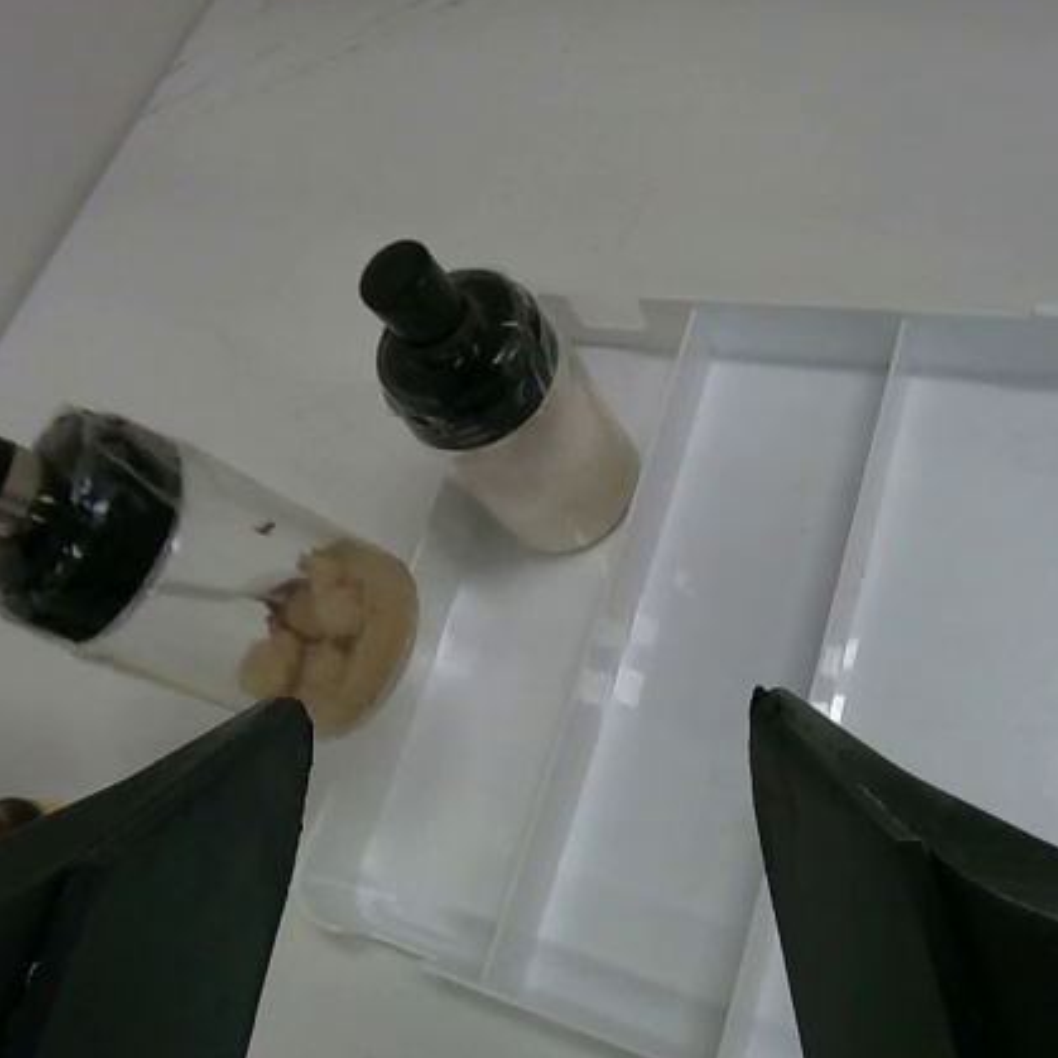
A grasp on the black cap at (415,299) requires a jaw opening of about 3.1 cm.
Measured from the camera, the closer of the black cap at (415,299) and the tray is the black cap.
